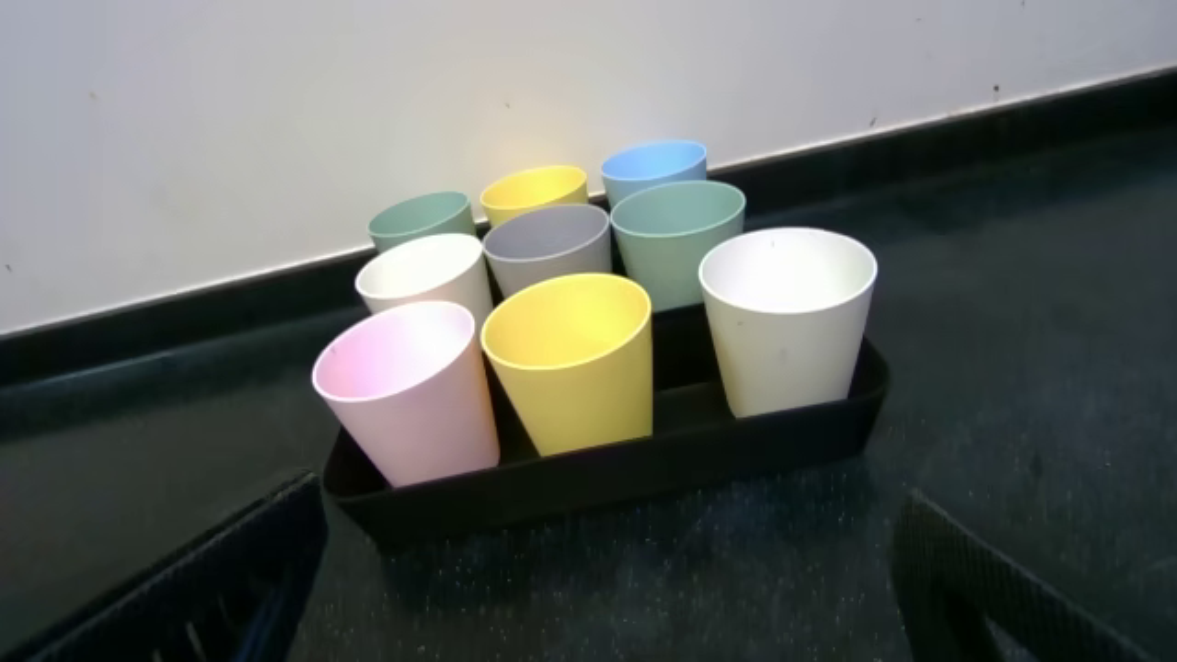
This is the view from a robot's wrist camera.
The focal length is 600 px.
Question: Would you say the yellow cup at [565, 331] is narrower than 5 cm?
Answer: Nope

Question: In the wrist camera image, does the yellow cup at [565, 331] need to be moved right or left to be at the white cup at [786, 276]?
Answer: right

Question: To place the shallow black tray at [705, 447] at the yellow cup at [565, 331], would a person move it down or up in the picture?
Answer: up

Question: Does the white cup at [786, 276] have a width larger than 20 cm?
Answer: Nope

Question: Measured from the white cup at [786, 276], is the shallow black tray at [705, 447] up or down in the camera frame?
Answer: down

